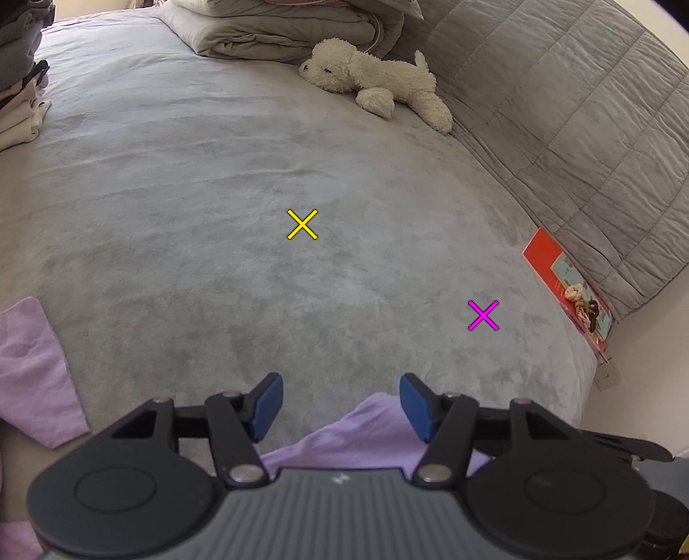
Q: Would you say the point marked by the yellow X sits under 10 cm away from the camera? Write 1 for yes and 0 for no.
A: 0
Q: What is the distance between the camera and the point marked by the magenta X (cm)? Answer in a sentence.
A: It's 30.3 cm away.
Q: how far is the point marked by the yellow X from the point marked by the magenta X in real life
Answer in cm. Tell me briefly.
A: Looks like 19.8 cm.
